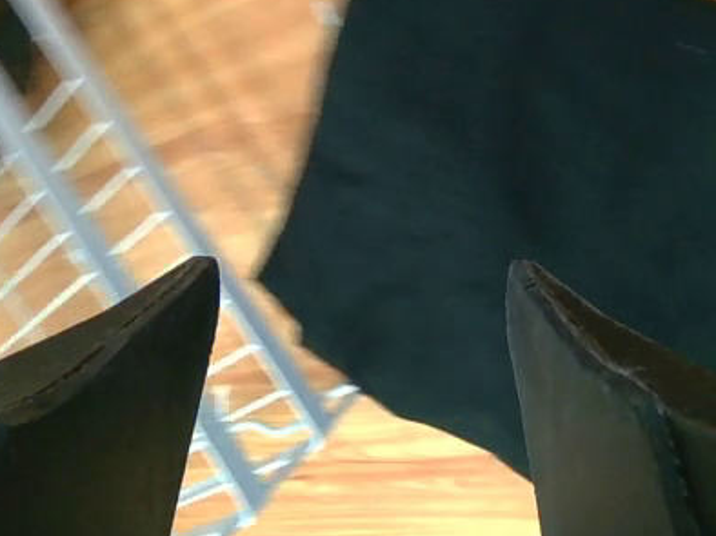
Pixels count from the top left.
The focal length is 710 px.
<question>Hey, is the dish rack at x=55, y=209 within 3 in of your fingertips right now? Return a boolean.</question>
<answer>False</answer>
